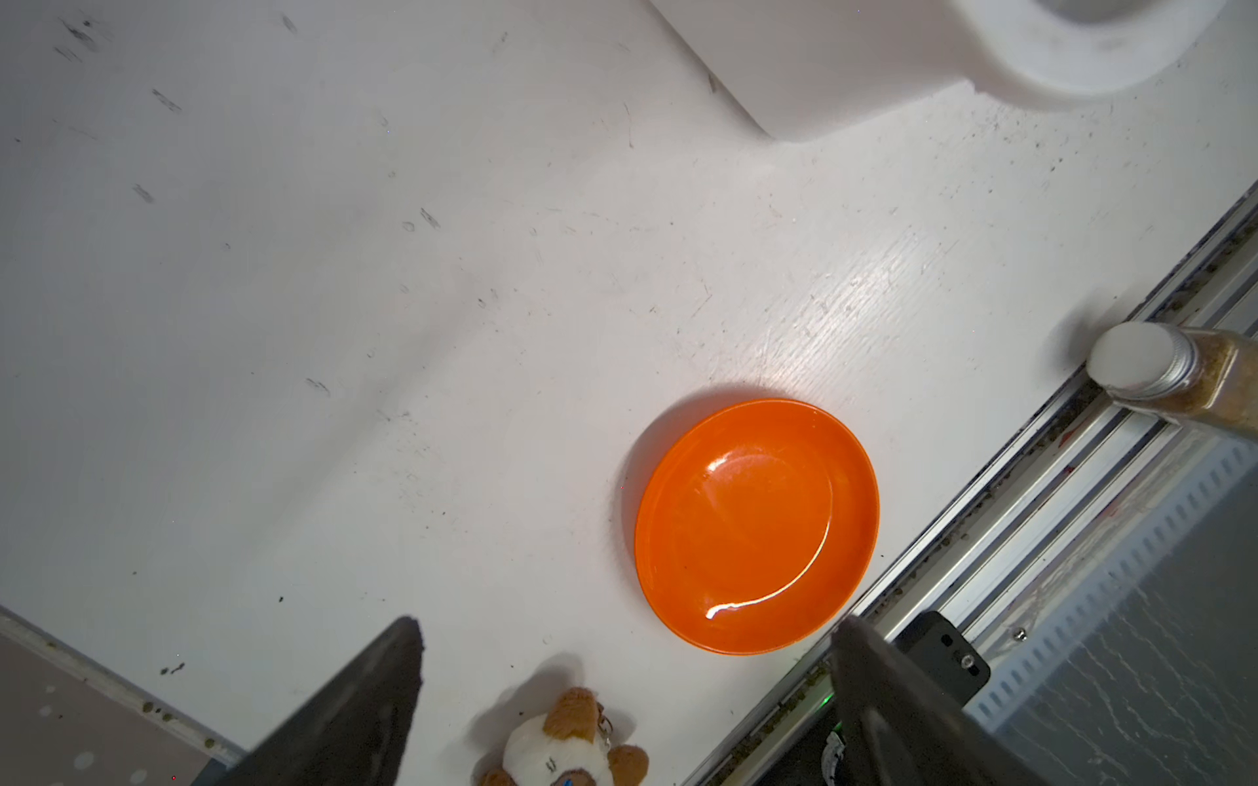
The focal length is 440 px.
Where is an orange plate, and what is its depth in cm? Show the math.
Position in the image: (757, 514)
Endpoints: (757, 400), (757, 653)
Size in pixels = 653 − 400 = 253 px
Physical size ≈ 14.9 cm
Distance = focal length × physical size / size in pixels = 440 × 14.9 / 253 = 25.9 cm
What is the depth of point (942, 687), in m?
0.31
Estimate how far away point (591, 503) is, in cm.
25.7
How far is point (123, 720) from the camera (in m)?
0.27
